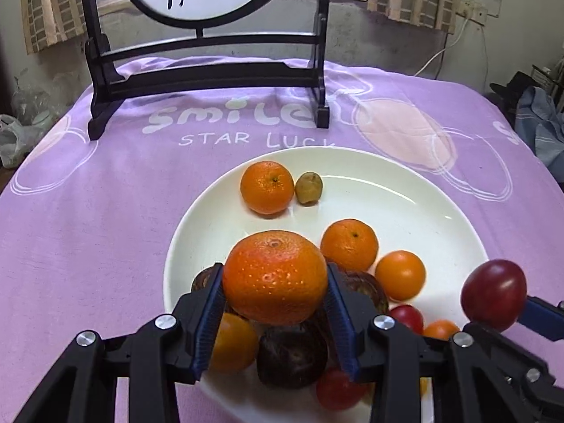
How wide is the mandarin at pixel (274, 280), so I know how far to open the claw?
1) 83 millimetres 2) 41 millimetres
2) 41 millimetres
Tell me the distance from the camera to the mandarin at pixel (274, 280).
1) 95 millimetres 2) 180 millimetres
1) 95 millimetres
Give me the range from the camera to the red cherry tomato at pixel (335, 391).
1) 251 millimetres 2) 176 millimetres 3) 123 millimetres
3) 123 millimetres
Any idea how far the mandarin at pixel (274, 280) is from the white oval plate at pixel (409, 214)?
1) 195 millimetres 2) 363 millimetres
1) 195 millimetres
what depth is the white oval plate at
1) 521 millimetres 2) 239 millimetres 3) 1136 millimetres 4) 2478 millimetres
2) 239 millimetres
